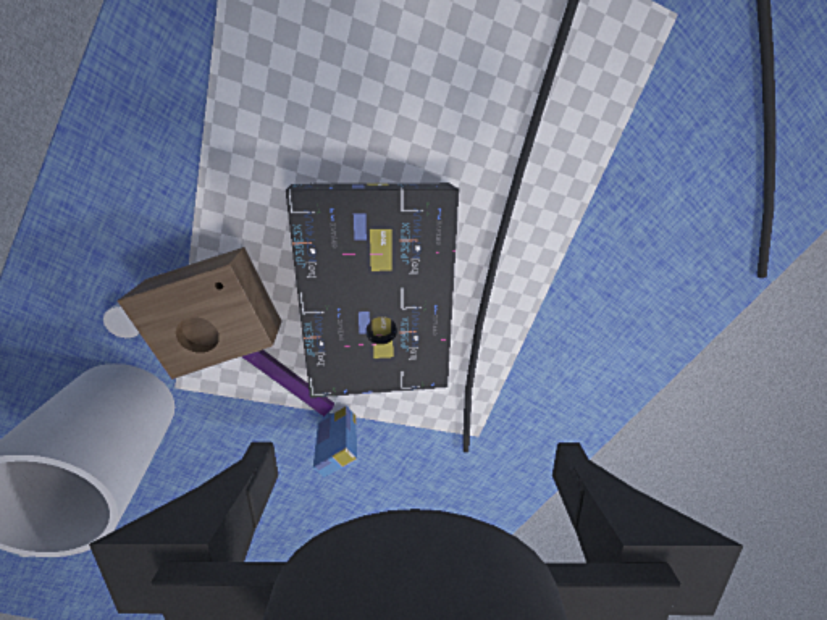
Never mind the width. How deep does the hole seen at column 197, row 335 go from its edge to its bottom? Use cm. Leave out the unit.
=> 1.0
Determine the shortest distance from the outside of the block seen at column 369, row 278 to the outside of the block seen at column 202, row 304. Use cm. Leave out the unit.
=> 1.8
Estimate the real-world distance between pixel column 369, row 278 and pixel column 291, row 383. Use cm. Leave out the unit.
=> 11.5
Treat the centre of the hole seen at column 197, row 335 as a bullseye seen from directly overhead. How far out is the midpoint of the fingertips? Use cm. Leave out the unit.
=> 12.1
